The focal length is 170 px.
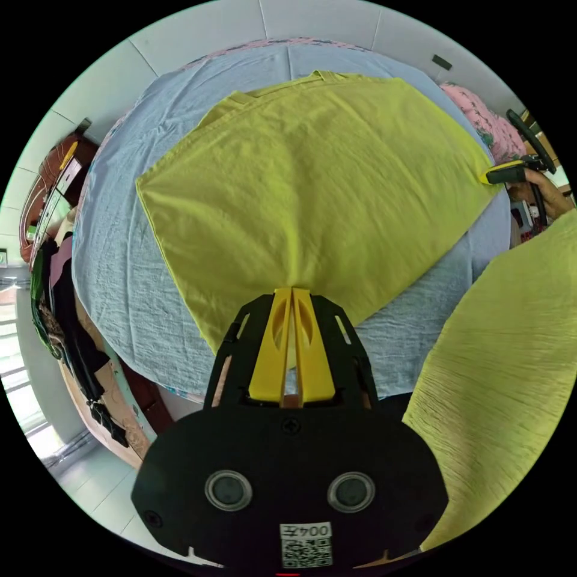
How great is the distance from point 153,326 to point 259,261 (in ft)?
0.833

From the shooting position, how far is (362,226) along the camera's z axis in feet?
0.782

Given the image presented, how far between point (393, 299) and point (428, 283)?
81 millimetres

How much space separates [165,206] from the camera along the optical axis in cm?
23.2

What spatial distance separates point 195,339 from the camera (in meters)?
0.262

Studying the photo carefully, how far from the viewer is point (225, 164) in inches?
9.68

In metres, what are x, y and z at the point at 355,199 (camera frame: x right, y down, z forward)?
(0.105, -0.152, 0.238)

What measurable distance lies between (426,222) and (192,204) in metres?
0.409

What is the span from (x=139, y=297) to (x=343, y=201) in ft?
1.401

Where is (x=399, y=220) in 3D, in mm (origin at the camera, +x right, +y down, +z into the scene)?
(182, -121, 234)

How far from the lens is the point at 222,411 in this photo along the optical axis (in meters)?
0.050

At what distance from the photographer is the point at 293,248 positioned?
23.6cm

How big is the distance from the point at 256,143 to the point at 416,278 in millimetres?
380

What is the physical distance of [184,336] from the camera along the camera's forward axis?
264 millimetres

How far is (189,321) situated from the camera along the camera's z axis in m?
0.262

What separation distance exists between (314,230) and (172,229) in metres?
0.232

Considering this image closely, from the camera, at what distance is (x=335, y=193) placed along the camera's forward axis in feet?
0.784

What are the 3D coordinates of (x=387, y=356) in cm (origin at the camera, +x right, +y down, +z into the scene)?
(16.4, 10.6, 24.6)
